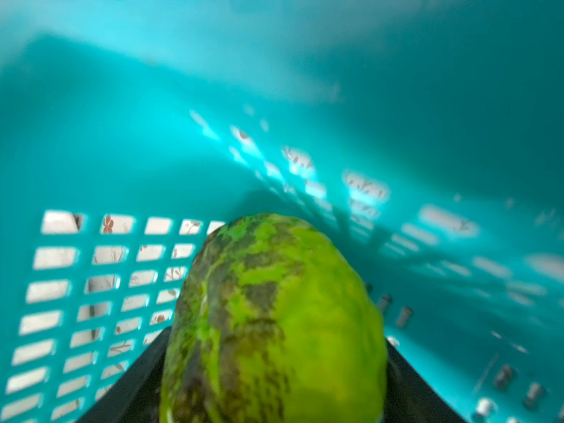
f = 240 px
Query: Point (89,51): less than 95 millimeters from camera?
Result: yes
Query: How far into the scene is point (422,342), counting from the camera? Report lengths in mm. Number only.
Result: 105
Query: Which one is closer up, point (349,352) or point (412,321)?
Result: point (349,352)
